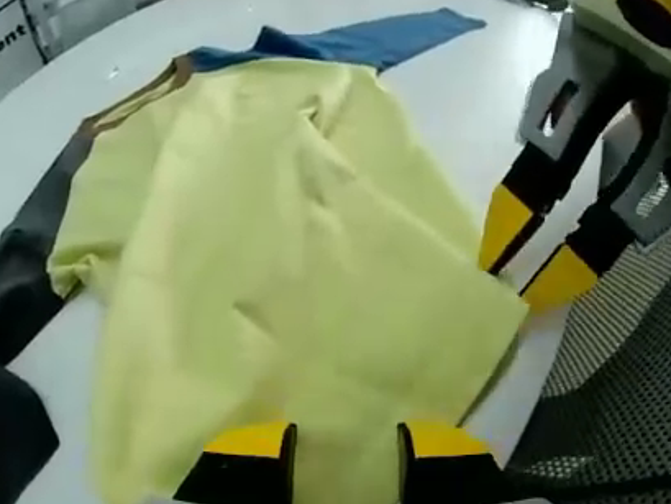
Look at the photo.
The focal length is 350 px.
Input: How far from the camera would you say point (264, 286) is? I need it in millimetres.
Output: That's 153 millimeters.
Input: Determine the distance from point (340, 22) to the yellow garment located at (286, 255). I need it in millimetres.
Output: Just about 394 millimeters.
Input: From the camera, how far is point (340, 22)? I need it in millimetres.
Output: Maybe 399 millimeters.
